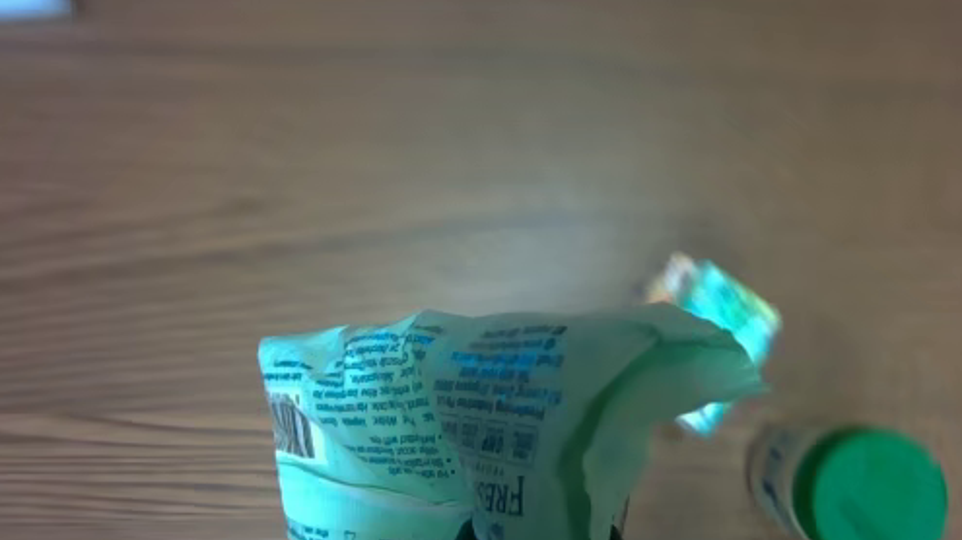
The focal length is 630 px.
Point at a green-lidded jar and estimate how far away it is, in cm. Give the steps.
Pixel: (846, 482)
Opposite edges: (755, 499), (945, 499)
Span in pixels = 945 − 755 = 190 px
True span ≈ 9.4 cm
Depth = focal length × true span / span in pixels = 630 × 9.4 / 190 = 31.2 cm
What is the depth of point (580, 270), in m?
0.37
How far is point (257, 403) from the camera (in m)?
0.35
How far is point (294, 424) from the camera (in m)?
0.12
